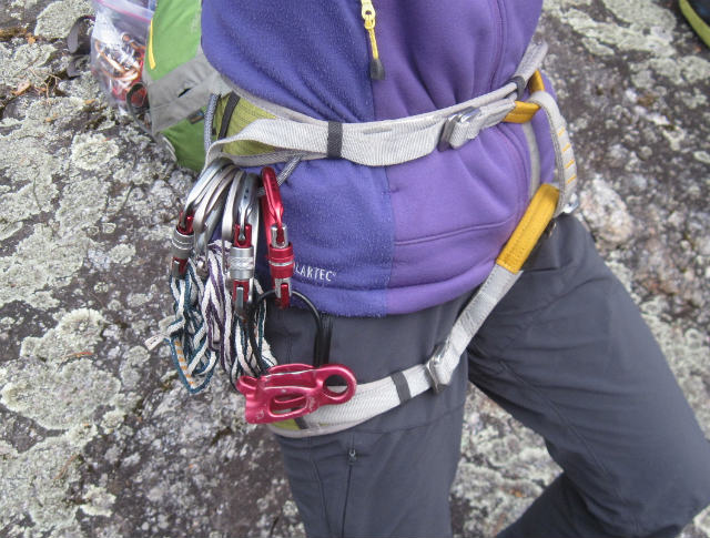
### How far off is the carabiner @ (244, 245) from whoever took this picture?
Approx. 76.4 cm

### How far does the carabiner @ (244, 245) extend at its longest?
Approx. 11.5 cm

